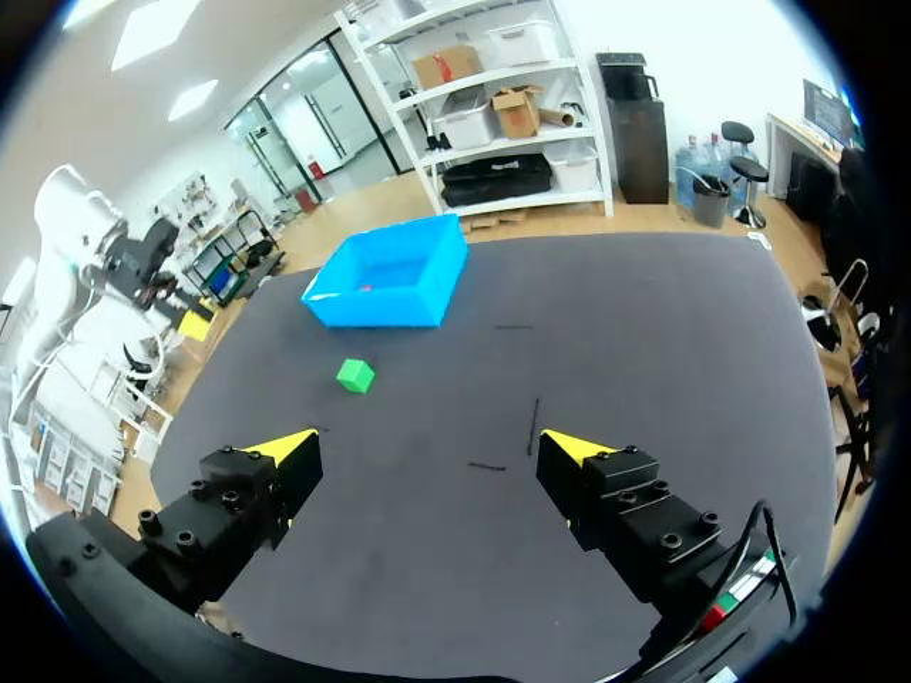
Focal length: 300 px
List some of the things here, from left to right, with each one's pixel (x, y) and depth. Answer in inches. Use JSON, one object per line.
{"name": "black bag", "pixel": [256, 255], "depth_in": 126.0}
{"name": "green cube", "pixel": [356, 376], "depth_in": 13.8}
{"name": "blue plastic bin", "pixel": [399, 275], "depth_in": 19.8}
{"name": "black bag", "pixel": [496, 178], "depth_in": 66.9}
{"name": "cardboard box", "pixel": [518, 114], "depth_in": 47.5}
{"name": "white metal shelf", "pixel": [548, 134], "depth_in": 49.8}
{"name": "white metal shelf", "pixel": [553, 197], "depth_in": 62.8}
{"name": "black cabinet", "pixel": [638, 125], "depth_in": 43.9}

